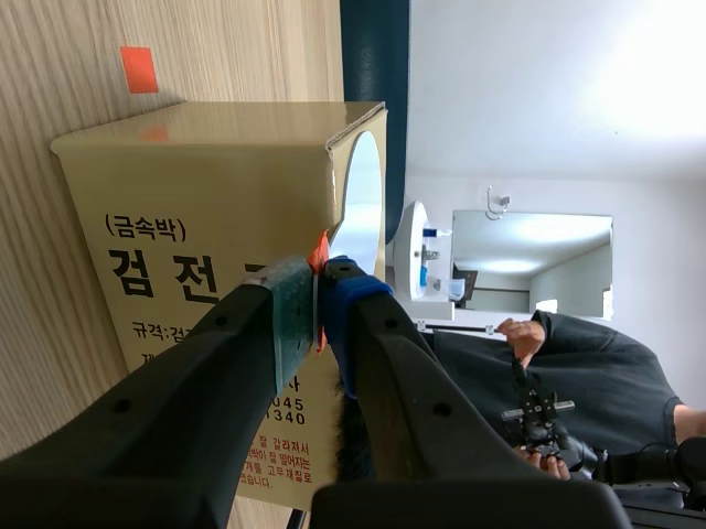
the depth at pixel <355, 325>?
9.3 cm
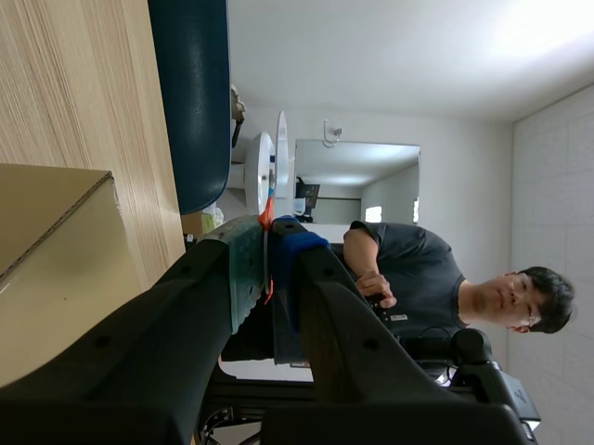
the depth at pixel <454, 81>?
192.5 cm
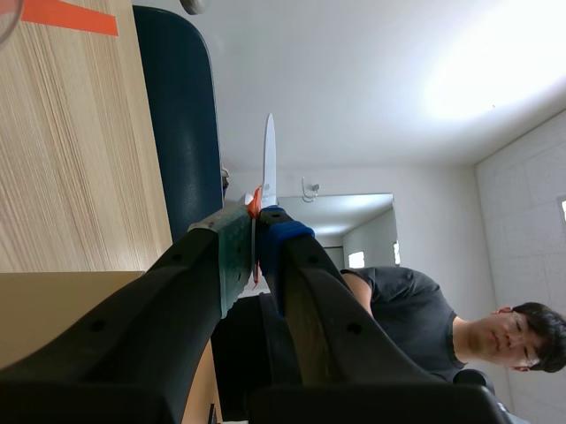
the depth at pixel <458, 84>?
154.7 cm
